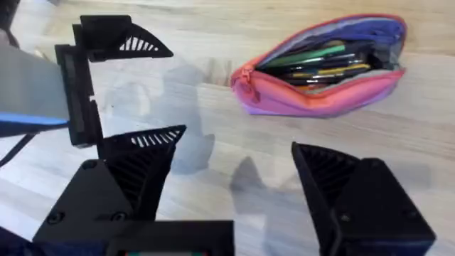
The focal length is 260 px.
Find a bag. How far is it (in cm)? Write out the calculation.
Position in the image: (269, 96)
Edge pixels: (308, 28), (339, 114)
Size in the image = √((339 − 308)² + (114 − 28)²) = 91 px
True size ≈ 11.5 cm
Distance = focal length × true size / size in the image = 260 × 11.5 / 91 = 32.9 cm
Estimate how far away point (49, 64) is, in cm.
24.4
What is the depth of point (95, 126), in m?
0.272
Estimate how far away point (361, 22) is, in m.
0.295
